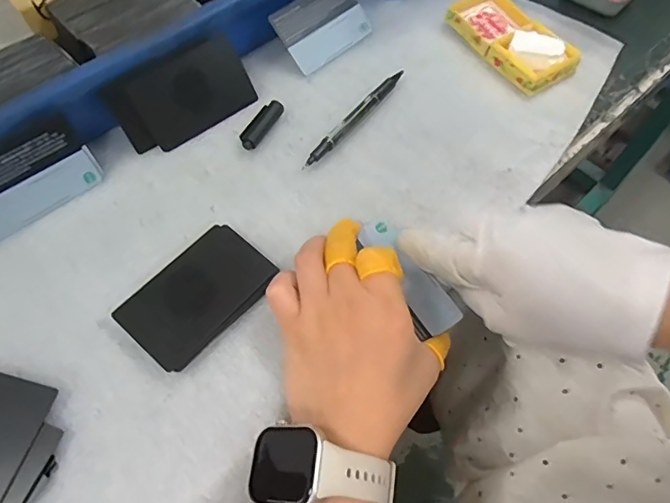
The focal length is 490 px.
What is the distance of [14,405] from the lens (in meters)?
0.266

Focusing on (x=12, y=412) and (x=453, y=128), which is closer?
(x=12, y=412)

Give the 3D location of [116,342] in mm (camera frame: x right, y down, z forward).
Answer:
(-130, 54, 290)

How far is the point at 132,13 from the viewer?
0.353 metres

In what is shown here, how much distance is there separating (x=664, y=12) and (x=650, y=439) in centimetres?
38.1

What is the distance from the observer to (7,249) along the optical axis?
1.044 ft

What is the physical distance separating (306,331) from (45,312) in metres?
0.165

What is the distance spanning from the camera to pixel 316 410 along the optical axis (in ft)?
0.844

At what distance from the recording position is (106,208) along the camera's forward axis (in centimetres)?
33.7

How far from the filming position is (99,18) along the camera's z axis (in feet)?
1.147

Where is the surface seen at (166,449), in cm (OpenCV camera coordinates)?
(-9.1, 10.7, 26.4)

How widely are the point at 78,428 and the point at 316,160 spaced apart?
8.79 inches

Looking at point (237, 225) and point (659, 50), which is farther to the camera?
point (659, 50)

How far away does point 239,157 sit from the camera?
35.9cm

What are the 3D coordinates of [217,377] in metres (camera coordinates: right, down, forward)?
(-0.068, 0.073, 0.282)

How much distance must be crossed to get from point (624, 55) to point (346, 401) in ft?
1.257

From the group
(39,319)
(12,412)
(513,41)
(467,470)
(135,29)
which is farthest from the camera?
(467,470)

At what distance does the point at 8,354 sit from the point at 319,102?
27.0cm

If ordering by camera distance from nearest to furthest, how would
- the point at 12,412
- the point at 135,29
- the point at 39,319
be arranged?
the point at 12,412 → the point at 39,319 → the point at 135,29

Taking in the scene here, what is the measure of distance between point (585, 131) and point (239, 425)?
0.335 meters

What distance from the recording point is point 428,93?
0.398m

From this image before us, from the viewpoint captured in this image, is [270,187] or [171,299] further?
[270,187]

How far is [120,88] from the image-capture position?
0.324m
